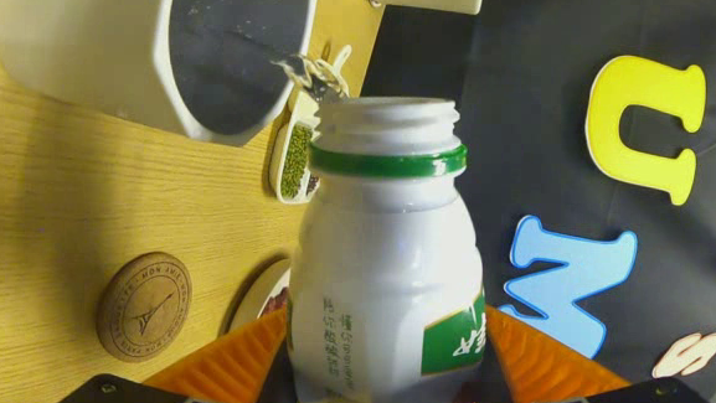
From where the picture was taken, the uncapped white bottle near (389, 283) is about 8.7 cm away.
The direct distance between the uncapped white bottle near (389, 283) and the white cup near (153, 9) works out to 8.1 cm.
The real-world distance between pixel (346, 289) and pixel (170, 191) is approximately 20.8 cm.
Of pixel (590, 323) and the white cup near (153, 9), the lower depth value goes to the white cup near (153, 9).
The z-distance from the camera to pixel (398, 387) is 9.3 cm.
